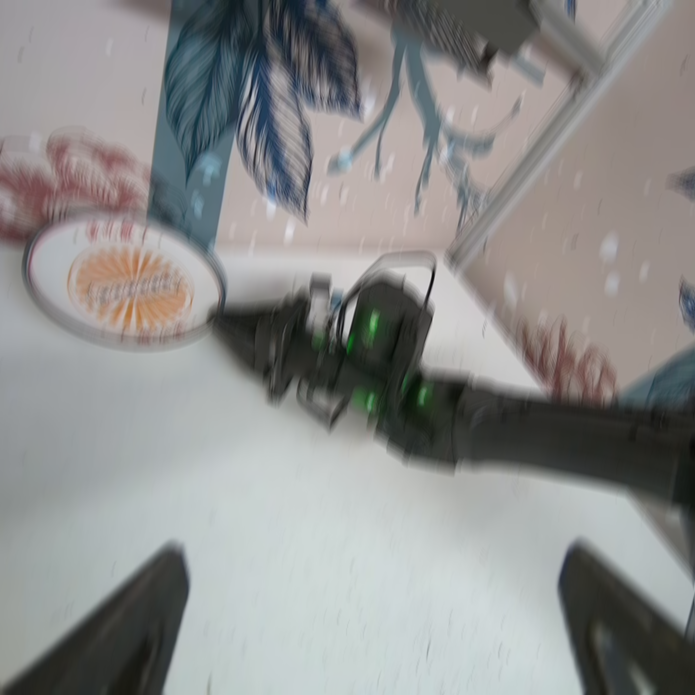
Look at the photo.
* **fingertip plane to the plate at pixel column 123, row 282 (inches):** 13.7
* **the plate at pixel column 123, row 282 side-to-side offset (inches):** left 10.5
